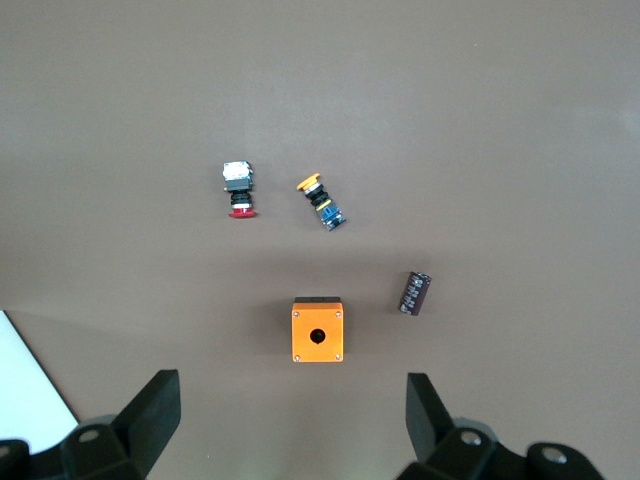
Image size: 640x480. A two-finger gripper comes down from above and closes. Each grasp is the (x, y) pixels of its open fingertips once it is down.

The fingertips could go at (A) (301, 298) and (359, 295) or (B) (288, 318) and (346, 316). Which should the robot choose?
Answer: B

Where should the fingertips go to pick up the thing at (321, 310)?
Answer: [[287, 327], [348, 327]]

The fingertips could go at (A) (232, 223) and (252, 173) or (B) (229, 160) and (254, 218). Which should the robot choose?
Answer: B

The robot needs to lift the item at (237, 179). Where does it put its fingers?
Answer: [[223, 191], [260, 188]]

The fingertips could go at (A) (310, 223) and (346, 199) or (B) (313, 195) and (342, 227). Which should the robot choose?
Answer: A

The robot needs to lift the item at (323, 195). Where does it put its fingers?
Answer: [[309, 211], [335, 192]]

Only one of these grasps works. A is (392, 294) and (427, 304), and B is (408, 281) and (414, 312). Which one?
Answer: A

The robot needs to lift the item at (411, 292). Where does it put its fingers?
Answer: [[399, 286], [427, 296]]

